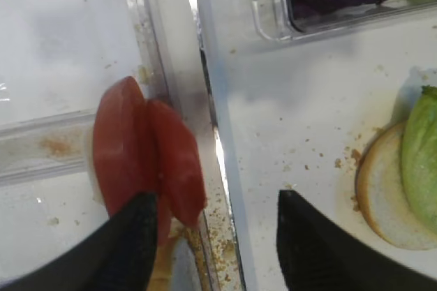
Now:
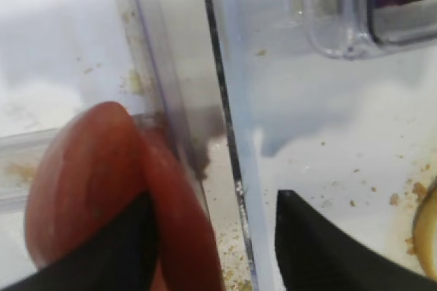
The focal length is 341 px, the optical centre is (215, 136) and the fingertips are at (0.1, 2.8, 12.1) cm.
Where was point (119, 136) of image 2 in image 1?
[140, 100]
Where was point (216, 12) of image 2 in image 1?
[200, 19]
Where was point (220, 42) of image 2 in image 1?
[203, 41]
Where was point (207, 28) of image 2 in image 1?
[194, 29]
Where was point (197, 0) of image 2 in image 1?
[186, 11]
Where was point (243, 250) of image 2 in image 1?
[225, 212]
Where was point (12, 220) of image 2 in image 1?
[40, 188]
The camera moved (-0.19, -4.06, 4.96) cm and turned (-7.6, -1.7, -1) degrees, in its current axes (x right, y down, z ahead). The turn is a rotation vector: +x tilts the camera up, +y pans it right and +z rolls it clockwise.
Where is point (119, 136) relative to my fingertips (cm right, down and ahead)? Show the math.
Match in image 1: (140, 100)
Lens distortion: small
Without the rotation = (140, 100) rotated by (7.6, 1.7, 1) degrees = (150, 52)
Disparity in y = 52 - 136 = -84 px
Pixels from centre = 52 - 136 = -84 px
Depth = (focal length · move down - pixels from centre · move ahead) / disparity = (341 · (-4.06) - (-84) · 4.96) / (-84) = (-1384.46 - (-416.64)) / (-84) = -967.82 / (-84) = 11.5 cm
Right of the camera = (x - centre x) · depth / focal length = (119 - 215) · 11.5 / 341 = -3.2 cm
Down from the camera = (y - centre y) · depth / focal length = (136 - 136) · 11.5 / 341 = 0.0 cm
Offset = (right, down, depth) - fingertips = (-3.2, 0.0, 11.5) - (0.1, 2.8, 12.1) = (-3.3, -2.8, -0.6) cm
If I closed now, would that point be between the fingertips? no
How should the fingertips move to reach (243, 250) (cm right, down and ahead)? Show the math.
Match in image 1: (225, 212)
Lens distortion: small
Without the rotation = (225, 212) rotated by (7.6, 1.7, 1) degrees = (234, 166)
Disparity in y = 166 - 250 = -84 px
Pixels from centre = 166 - 136 = 30 px
Depth = (focal length · move down - pixels from centre · move ahead) / disparity = (341 · (-4.06) - 30 · 4.96) / (-84) = (-1384.46 - 148.8) / (-84) = -1533.26 / (-84) = 18.3 cm
Right of the camera = (x - centre x) · depth / focal length = (243 - 215) · 18.3 / 341 = 1.5 cm
Down from the camera = (y - centre y) · depth / focal length = (250 - 136) · 18.3 / 341 = 6.1 cm
Offset = (right, down, depth) - fingertips = (1.5, 6.1, 18.3) - (0.1, 2.8, 12.1) = (1.4, 3.3, 6.2) cm
If I closed now, would that point be between the fingertips? no
